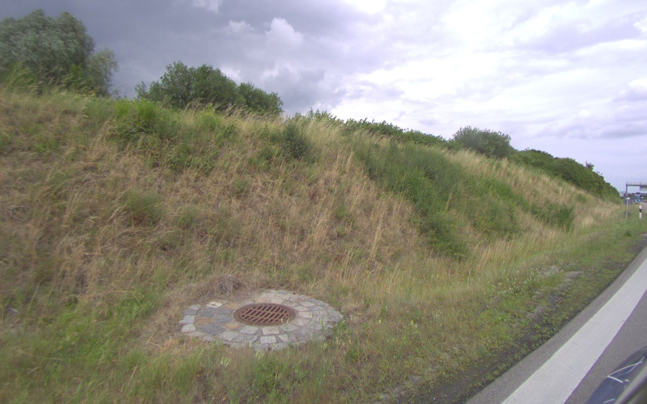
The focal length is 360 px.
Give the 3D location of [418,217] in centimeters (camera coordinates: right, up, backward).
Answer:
(278, -45, -1057)

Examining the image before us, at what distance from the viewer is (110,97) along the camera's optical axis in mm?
8746

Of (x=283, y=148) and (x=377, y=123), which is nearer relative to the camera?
(x=283, y=148)

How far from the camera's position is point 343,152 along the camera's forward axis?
13032 millimetres

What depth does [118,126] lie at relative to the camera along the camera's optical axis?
791 cm

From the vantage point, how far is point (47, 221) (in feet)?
17.2

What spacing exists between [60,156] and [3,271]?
291cm

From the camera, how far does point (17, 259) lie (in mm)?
4762

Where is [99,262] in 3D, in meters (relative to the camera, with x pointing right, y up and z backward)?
(-3.12, -0.81, -5.09)

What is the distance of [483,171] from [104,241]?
21.3 metres

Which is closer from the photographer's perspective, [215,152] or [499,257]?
[215,152]

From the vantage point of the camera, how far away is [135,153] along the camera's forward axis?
764 centimetres

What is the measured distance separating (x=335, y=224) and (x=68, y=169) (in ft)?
17.8

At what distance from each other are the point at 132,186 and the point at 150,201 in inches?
27.2

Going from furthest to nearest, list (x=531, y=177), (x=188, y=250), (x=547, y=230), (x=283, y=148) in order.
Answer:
(x=531, y=177) > (x=547, y=230) > (x=283, y=148) > (x=188, y=250)

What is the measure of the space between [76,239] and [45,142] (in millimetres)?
2641

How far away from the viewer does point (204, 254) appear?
6.01 metres

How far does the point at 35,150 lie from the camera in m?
6.57

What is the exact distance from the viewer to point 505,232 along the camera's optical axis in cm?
1316

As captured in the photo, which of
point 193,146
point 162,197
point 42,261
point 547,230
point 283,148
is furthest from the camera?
point 547,230

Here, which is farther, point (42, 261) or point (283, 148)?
point (283, 148)

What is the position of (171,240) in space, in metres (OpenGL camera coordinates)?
(-2.48, -0.60, -5.97)

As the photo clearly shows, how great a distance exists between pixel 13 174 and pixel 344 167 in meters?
8.31
